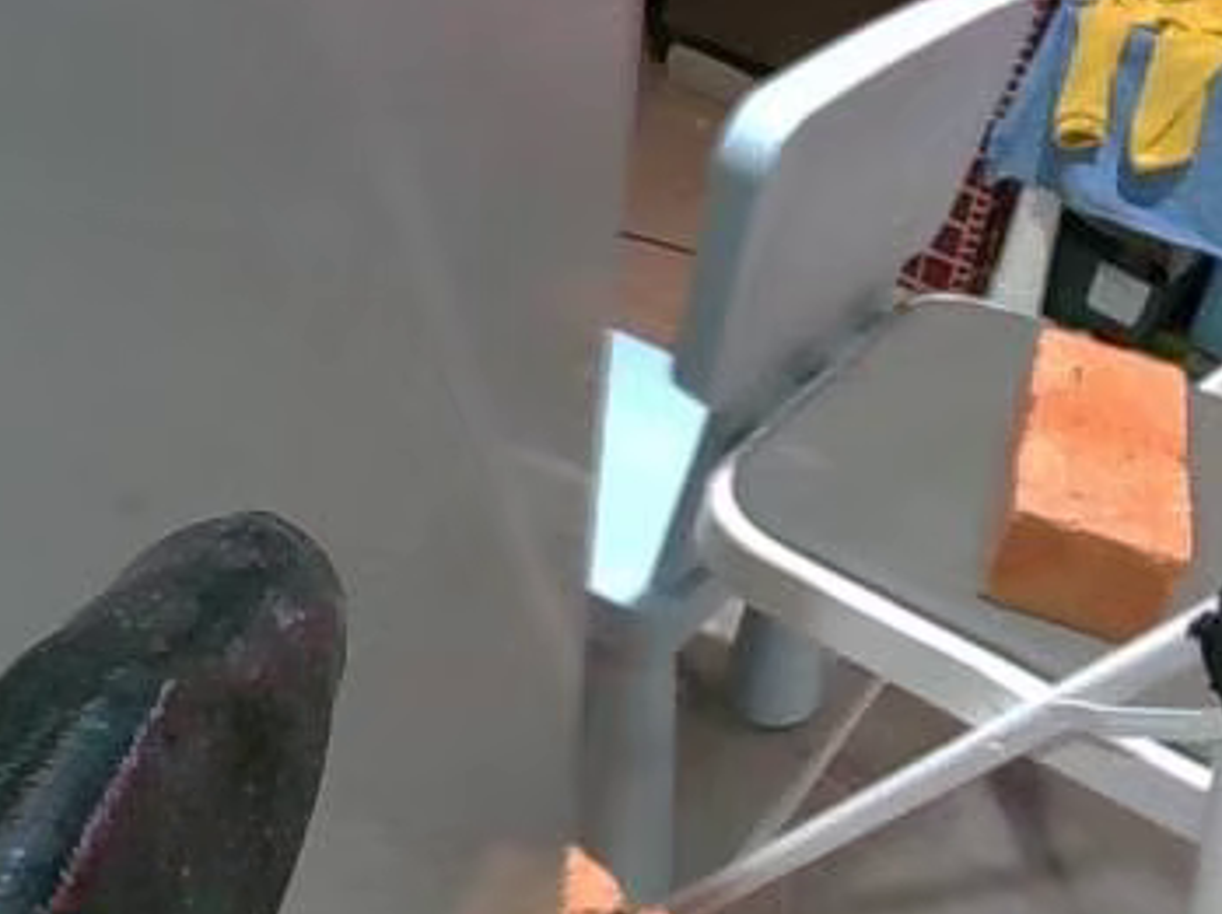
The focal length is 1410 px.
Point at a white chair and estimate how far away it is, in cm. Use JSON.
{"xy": [954, 449], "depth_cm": 85.2}
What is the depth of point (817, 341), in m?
0.877
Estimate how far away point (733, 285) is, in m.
0.707
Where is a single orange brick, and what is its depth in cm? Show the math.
Position in the image: (1094, 478)
Endpoints: (1010, 471), (1193, 500)
Size in pixels = √((1193 − 1010)² + (500 − 471)²) = 185 px
True size ≈ 10.3 cm
Depth = focal length × true size ÷ size in pixels = 1410 × 10.3 ÷ 185 = 78.5 cm
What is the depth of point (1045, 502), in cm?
73.4
